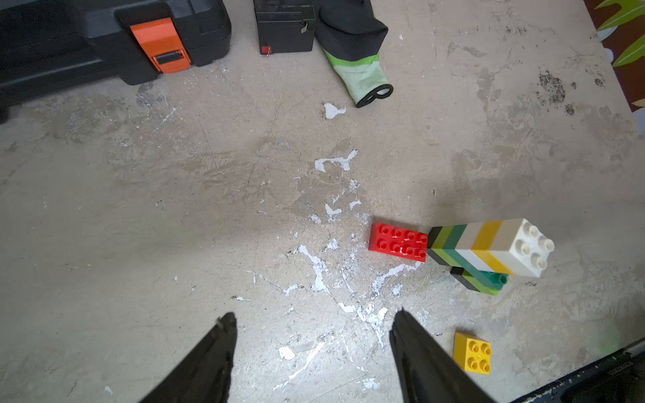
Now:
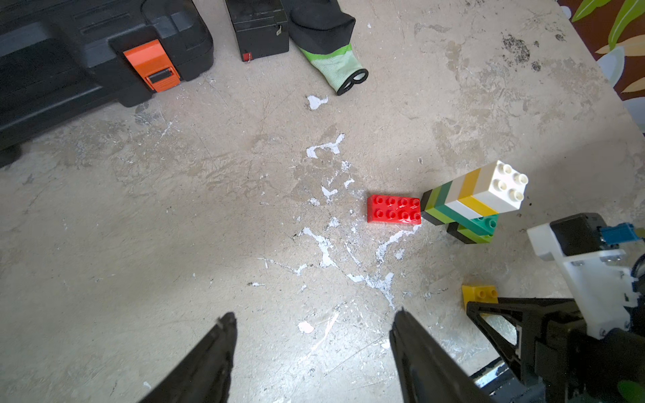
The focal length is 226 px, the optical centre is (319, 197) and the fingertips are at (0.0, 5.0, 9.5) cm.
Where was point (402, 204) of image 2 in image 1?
[408, 237]
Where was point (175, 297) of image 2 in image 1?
[152, 299]
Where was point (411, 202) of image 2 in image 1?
[417, 237]
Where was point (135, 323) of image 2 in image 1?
[106, 322]
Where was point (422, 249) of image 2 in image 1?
[422, 288]
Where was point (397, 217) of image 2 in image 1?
[400, 251]
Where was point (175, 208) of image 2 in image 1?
[166, 203]
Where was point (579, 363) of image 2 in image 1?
out of view
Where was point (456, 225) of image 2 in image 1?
[461, 270]
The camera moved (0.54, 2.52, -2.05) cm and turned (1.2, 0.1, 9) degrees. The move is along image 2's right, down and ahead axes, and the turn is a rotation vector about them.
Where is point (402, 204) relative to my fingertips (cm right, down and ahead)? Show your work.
In image 1: (408, 237)
Lens distortion: small
Corrected for the turn = (408, 237) rotated by (-1.2, -0.1, -9) degrees = (413, 227)
Parallax in y = 227 - 204 = 23 px
Pixels from centre = 227 - 197 = 30 px
Depth = (focal length * move down - pixels from centre * move ahead) / parallax = (226 * 2.52 - 30 * (-2.05)) / 23 = (569.52 - (-61.5)) / 23 = 631.02 / 23 = 27.4 cm
Right of the camera = (x - centre x) * depth / focal length = (402 - 319) * 27.4 / 226 = 10.1 cm
Down from the camera = (y - centre y) * depth / focal length = (204 - 197) * 27.4 / 226 = 0.8 cm
From the fingertips = (right, down, depth) - fingertips = (10.1, 0.8, 27.4) - (0.0, 5.0, 9.5) = (10.1, -4.2, 17.9) cm
If I closed now, would that point be between the fingertips? no
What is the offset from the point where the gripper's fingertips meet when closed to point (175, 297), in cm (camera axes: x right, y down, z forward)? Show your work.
In image 1: (152, 299)
Lens distortion: small
Corrected for the turn = (152, 299) rotated by (-1.2, -0.1, -9) degrees = (168, 330)
Parallax in y = 330 - 297 = 33 px
Pixels from centre = 330 - 197 = 133 px
Depth = (focal length * move down - pixels from centre * move ahead) / parallax = (226 * 2.52 - 133 * (-2.05)) / 33 = (569.52 - (-272.65)) / 33 = 842.17 / 33 = 25.5 cm
Right of the camera ~ -16.2 cm
Down from the camera ~ 10.5 cm
From the fingertips = (right, down, depth) - fingertips = (-16.2, 10.5, 25.5) - (0.0, 5.0, 9.5) = (-16.2, 5.5, 16.0) cm
If I closed now, would that point be between the fingertips? no
